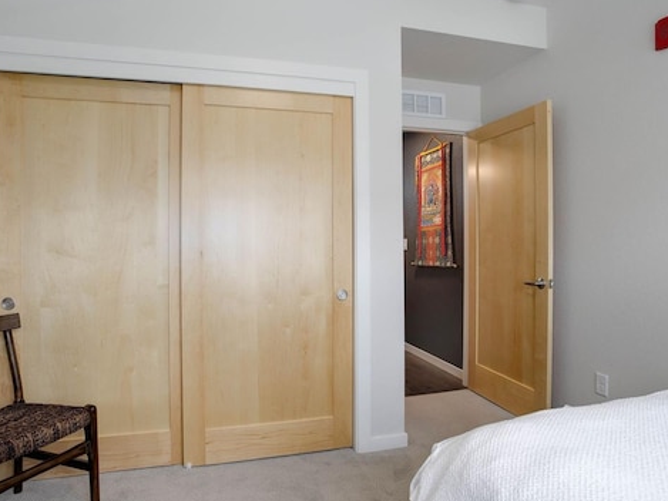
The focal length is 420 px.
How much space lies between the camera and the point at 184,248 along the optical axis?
2045 millimetres

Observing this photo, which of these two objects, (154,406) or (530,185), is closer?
(154,406)

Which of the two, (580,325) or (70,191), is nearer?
(70,191)

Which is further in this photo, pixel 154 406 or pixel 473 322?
pixel 473 322

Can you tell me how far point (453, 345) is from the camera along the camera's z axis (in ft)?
12.1

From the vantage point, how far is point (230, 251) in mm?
2113

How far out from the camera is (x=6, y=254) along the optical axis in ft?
6.16

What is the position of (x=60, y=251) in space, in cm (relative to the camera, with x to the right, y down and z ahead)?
(-129, 0, 194)

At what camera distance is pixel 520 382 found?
2653mm

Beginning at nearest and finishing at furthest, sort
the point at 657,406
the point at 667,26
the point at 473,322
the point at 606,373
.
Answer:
1. the point at 657,406
2. the point at 667,26
3. the point at 606,373
4. the point at 473,322

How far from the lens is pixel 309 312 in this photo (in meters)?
2.23

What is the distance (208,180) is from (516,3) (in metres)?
2.12

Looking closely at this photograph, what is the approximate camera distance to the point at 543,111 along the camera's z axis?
2.40 m

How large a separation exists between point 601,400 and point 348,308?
144cm

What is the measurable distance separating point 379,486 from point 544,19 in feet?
9.26

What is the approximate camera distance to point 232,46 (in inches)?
81.0

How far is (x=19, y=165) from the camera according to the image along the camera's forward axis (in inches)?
74.6

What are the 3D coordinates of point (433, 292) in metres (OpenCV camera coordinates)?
(0.96, 0.40, 4.05)

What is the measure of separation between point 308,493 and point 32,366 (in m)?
1.41

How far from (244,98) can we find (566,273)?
208 cm

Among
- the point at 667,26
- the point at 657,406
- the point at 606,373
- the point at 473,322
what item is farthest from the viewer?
the point at 473,322

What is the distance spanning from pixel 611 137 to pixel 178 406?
8.53 feet

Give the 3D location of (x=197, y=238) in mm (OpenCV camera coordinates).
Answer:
(-683, -61, 2061)
